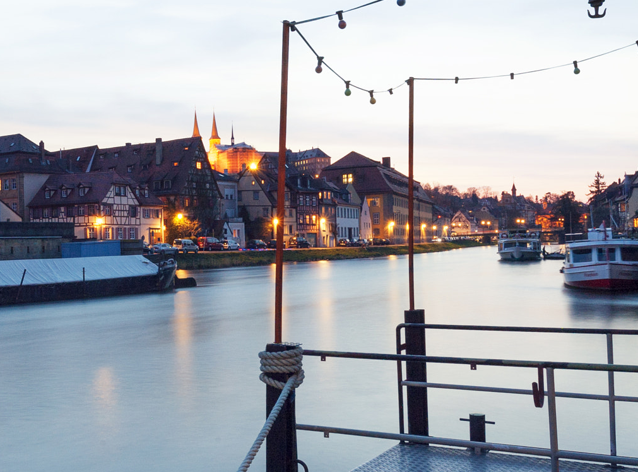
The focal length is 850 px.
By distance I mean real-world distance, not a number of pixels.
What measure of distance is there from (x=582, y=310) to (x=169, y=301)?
2090cm

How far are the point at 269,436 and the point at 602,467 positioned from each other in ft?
10.7

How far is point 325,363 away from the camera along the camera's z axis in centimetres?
2034

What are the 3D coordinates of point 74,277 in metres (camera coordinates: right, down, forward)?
(-13.43, 2.32, 46.23)

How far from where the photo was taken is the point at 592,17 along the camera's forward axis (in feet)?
44.4

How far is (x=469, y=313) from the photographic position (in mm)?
35685

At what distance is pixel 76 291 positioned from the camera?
46.0 m

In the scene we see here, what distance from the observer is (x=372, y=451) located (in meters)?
12.8

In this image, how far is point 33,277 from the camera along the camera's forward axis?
4395 centimetres

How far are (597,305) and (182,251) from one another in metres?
45.0

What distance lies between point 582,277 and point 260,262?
39271mm

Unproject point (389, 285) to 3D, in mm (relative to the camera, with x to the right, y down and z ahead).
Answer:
(4397, 3123, 53091)

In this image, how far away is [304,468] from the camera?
6.13 m

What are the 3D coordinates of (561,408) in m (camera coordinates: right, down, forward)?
(4.38, 3.12, 15.36)

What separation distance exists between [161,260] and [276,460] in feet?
173

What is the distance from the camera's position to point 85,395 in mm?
18531

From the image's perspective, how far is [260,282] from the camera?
185 ft

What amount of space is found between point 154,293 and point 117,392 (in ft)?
103
